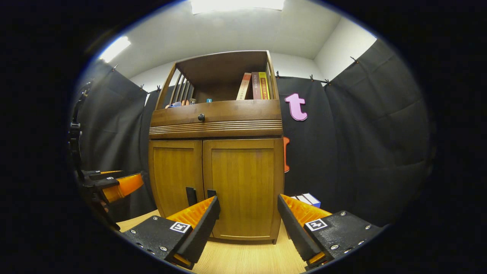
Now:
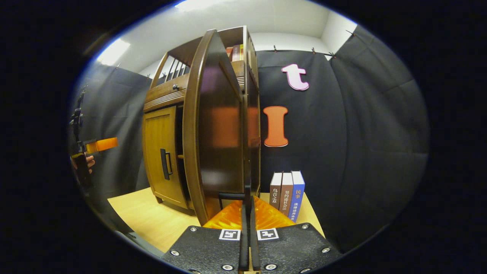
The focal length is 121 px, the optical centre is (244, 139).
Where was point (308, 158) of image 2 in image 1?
[306, 181]
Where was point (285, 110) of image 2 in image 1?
[287, 140]
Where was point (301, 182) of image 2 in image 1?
[316, 202]
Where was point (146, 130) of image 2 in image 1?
[155, 161]
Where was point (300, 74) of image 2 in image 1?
[300, 104]
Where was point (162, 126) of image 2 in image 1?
[182, 161]
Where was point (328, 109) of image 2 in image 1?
[322, 137]
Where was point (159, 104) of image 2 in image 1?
[177, 133]
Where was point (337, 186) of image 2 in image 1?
[330, 201]
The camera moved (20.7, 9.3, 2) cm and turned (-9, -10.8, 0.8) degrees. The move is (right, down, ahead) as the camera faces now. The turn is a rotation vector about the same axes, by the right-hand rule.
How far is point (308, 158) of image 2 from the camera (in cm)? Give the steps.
Same point in image 1: (306, 181)
Lens distortion: too large to triangulate
Depth ≈ 74.8 cm
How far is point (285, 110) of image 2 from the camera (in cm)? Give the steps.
Same point in image 1: (287, 140)
Lens distortion: too large to triangulate
Depth ≈ 78.3 cm
